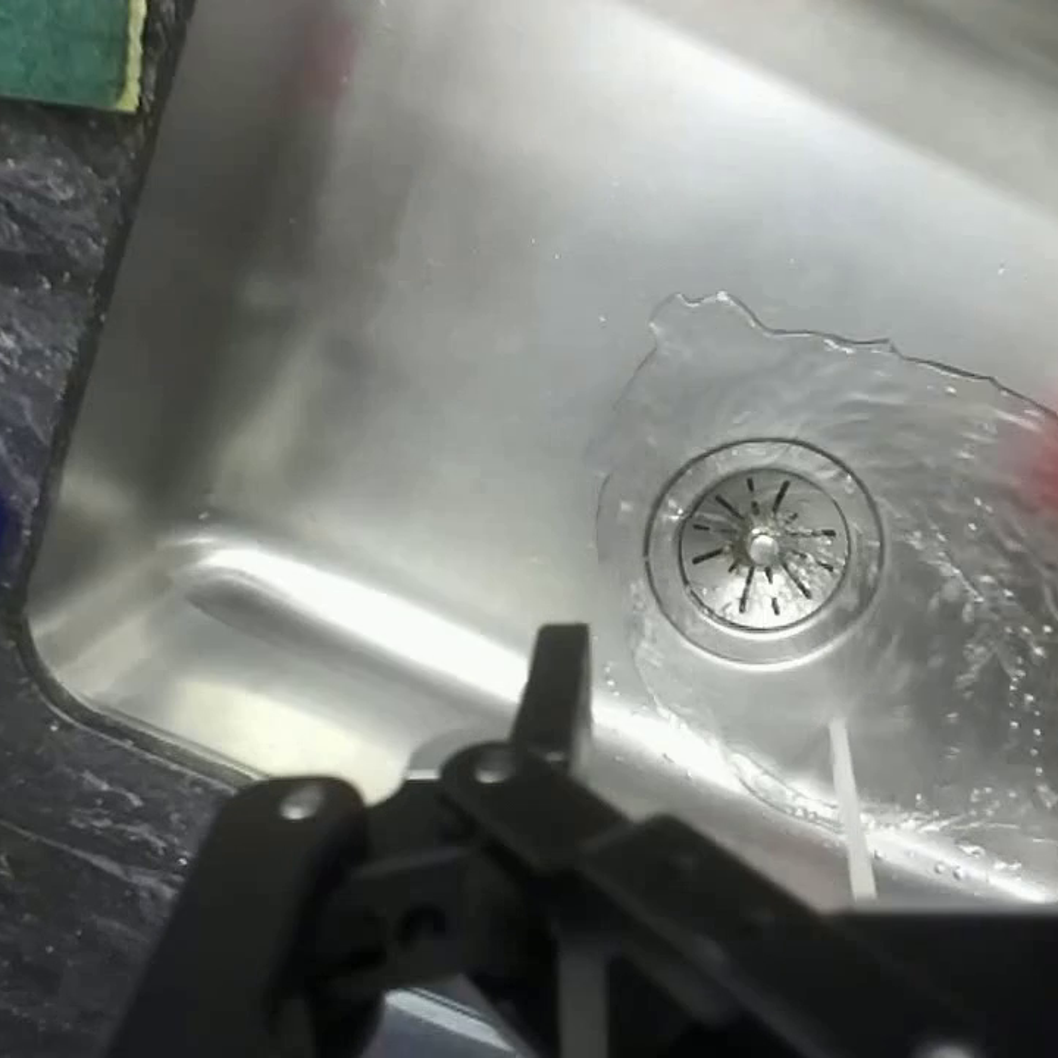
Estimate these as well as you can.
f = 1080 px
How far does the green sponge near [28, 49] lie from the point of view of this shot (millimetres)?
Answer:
The camera is 306 millimetres from the green sponge near [28, 49].
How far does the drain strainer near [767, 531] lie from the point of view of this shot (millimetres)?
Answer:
The camera is 511 millimetres from the drain strainer near [767, 531].
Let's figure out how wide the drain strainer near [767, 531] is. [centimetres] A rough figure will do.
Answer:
Probably around 11 centimetres.
